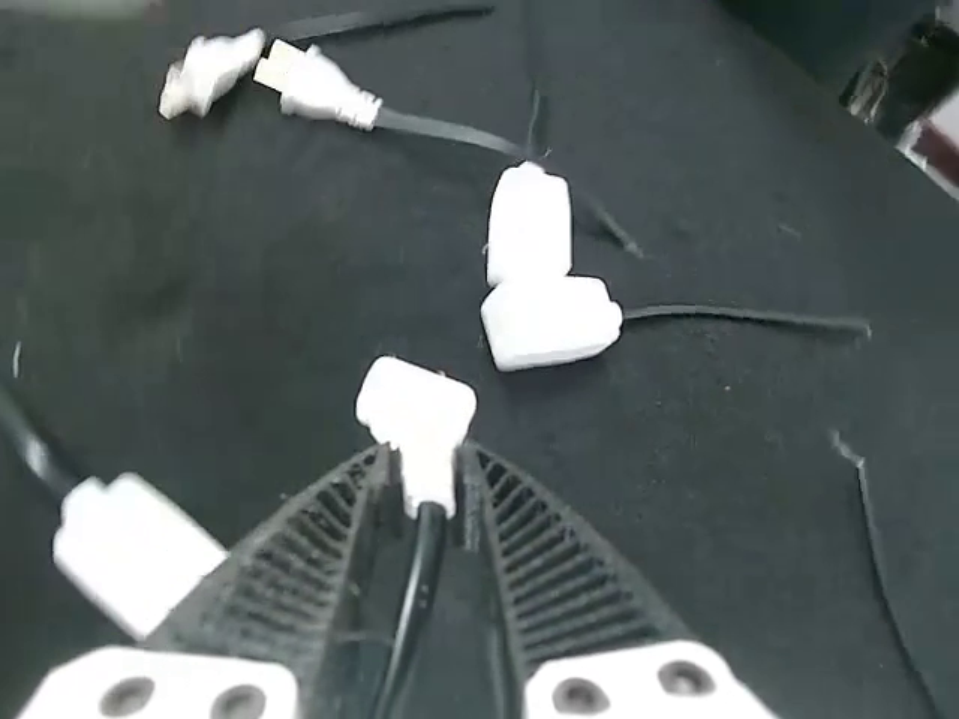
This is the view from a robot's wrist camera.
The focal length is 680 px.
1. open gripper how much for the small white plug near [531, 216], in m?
0.033 m
